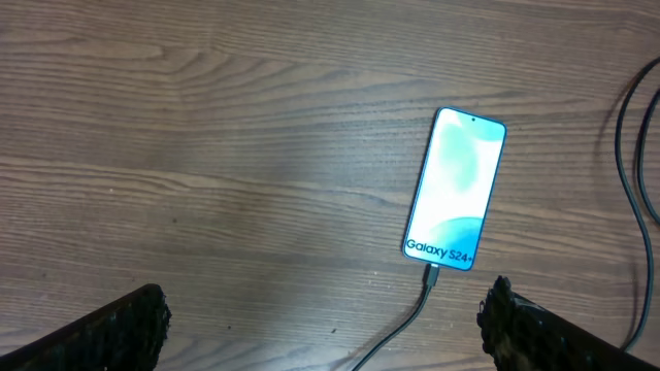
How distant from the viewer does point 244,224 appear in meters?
0.333

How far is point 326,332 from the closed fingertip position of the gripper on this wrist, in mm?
268

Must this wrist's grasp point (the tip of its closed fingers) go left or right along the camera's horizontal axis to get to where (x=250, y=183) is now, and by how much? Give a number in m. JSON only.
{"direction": "left", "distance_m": 0.079}

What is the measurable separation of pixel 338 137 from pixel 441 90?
0.391 ft

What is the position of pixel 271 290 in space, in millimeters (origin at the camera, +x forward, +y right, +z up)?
(334, -59, -104)

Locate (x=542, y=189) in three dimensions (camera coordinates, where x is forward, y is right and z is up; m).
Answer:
(0.355, 0.226, -0.003)

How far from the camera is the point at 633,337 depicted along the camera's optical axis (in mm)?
358

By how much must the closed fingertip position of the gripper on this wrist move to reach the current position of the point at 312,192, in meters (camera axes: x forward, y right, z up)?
(0.242, -0.017, 0.027)

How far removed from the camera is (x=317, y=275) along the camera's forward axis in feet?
1.107

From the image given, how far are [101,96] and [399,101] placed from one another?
0.968 feet

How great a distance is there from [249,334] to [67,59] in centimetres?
32.2

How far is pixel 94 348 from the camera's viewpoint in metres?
0.067

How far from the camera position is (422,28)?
1.138 feet

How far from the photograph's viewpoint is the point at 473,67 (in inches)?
13.80

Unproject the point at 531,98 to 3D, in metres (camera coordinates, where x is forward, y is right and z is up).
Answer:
(0.355, 0.214, 0.094)

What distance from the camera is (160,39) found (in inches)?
12.92

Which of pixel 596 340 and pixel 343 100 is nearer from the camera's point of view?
pixel 596 340

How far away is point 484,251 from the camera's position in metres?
0.350

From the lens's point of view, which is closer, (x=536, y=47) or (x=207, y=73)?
(x=207, y=73)

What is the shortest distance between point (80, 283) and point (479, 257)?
39.9 cm

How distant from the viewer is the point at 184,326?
328 mm

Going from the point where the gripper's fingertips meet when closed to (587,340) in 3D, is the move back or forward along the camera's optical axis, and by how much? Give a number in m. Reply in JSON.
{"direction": "back", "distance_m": 0.031}

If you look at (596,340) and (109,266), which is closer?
(596,340)

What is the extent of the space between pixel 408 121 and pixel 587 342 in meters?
0.299

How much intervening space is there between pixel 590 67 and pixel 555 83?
0.147ft
